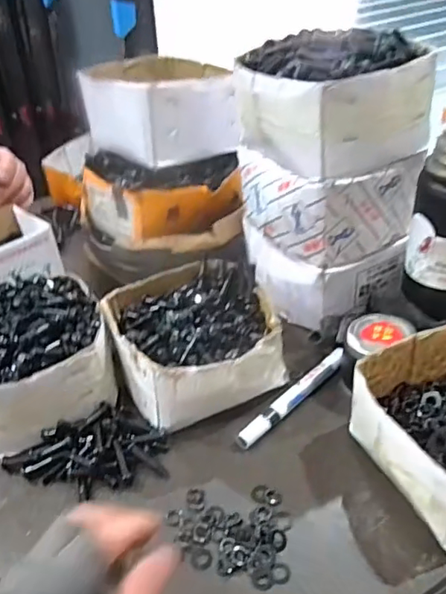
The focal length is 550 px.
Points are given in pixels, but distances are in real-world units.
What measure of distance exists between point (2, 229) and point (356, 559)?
1.653 feet

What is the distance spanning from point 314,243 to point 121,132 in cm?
24.4

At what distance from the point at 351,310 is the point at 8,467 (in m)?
0.353

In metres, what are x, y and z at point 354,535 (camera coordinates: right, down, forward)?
(0.096, 0.174, 0.384)

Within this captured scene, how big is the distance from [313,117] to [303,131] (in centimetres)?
1.6

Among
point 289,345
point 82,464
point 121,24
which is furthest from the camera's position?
point 121,24

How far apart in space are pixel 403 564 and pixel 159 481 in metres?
0.197

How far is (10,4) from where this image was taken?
5.231 feet

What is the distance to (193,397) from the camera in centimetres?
45.7

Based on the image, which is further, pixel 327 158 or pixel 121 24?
pixel 121 24

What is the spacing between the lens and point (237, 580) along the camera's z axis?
14.28 inches

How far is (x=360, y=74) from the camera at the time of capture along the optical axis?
1.448ft

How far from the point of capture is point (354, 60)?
17.61 inches

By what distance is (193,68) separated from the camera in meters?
0.693

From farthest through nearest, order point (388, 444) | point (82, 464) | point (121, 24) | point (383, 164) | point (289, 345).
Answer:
point (121, 24), point (289, 345), point (383, 164), point (82, 464), point (388, 444)

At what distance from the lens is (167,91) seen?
1.867 feet

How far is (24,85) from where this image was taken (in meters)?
1.710

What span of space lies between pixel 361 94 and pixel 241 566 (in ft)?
1.199

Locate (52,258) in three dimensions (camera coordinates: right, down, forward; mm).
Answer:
(-182, -39, 604)

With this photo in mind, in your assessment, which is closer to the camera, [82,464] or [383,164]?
[82,464]

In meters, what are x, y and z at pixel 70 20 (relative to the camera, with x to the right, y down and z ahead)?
(-0.358, -0.643, 1.387)

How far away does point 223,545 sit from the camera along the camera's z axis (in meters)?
0.386
